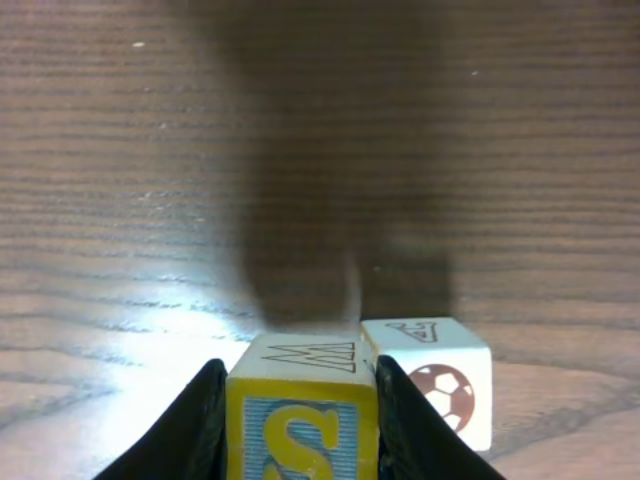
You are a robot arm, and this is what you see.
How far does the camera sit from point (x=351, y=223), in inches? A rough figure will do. About 6 inches from the camera.
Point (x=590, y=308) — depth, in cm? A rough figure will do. I'd say 15 centimeters.
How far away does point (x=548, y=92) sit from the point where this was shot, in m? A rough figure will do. Looks like 0.14 meters.
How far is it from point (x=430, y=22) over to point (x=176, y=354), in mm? About 135 millimeters, straight-line.
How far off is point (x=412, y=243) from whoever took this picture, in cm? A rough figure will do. About 14 centimeters from the camera.
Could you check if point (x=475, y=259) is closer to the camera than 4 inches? no
